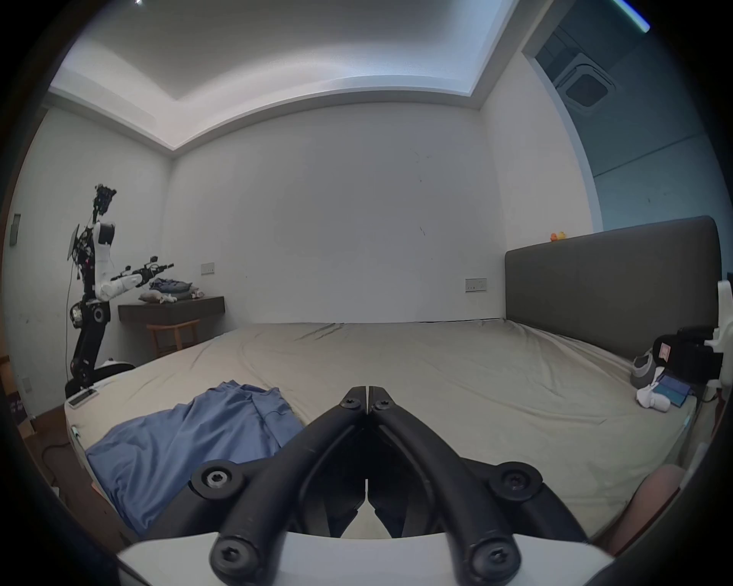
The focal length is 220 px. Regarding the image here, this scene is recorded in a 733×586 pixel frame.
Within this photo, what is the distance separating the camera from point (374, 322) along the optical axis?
59.71 inches

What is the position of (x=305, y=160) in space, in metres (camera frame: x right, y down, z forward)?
(-0.486, -1.051, 1.458)

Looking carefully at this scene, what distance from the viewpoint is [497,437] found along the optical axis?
0.323 meters

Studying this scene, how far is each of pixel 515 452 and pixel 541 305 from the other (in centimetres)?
104.7

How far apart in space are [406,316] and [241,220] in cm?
149.4

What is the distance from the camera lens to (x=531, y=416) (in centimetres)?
35.2

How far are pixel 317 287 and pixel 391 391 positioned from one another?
1.083 m

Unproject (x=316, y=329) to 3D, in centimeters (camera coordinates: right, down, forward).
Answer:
(-32.3, 22.6, 134.8)

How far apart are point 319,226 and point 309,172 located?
1.500ft

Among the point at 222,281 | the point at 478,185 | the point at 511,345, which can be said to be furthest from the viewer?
the point at 222,281

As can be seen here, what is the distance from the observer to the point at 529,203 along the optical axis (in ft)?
3.520

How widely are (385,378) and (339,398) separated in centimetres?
17.8

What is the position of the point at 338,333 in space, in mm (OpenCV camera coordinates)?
(-167, 234, 1261)

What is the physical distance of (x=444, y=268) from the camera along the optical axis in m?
1.468

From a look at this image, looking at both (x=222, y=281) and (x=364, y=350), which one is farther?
(x=222, y=281)

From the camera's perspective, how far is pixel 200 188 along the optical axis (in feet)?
4.923

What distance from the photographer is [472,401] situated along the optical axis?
1.568 feet

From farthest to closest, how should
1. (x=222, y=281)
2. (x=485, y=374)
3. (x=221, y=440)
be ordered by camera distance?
(x=222, y=281) > (x=485, y=374) > (x=221, y=440)

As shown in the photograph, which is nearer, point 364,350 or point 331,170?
point 364,350

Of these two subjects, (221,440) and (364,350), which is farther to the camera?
(364,350)

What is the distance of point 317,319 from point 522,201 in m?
1.677

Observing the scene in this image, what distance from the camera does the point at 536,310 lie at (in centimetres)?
104.0

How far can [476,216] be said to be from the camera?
1428 mm
